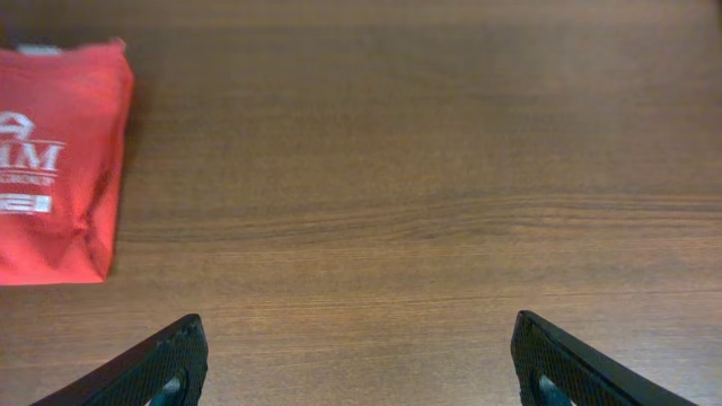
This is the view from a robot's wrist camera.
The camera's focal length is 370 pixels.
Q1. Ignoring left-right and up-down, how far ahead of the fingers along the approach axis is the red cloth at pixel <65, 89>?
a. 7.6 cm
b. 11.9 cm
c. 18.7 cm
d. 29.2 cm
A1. d.

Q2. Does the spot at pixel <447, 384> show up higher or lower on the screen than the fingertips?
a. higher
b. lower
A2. b.

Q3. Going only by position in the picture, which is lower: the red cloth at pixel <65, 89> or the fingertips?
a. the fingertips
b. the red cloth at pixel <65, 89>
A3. a.

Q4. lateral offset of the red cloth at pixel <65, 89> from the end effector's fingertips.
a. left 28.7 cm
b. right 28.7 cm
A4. a.

